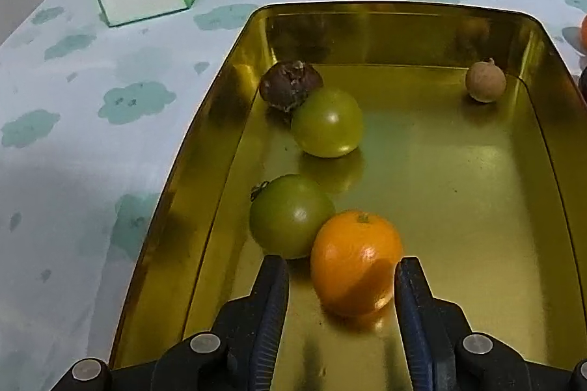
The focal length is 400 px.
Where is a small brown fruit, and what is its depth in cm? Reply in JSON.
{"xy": [487, 82], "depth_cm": 21.9}
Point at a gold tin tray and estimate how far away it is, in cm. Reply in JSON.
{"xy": [505, 196], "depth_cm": 18.9}
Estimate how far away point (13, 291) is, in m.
0.162
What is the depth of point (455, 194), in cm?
19.2
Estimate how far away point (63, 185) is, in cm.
21.1
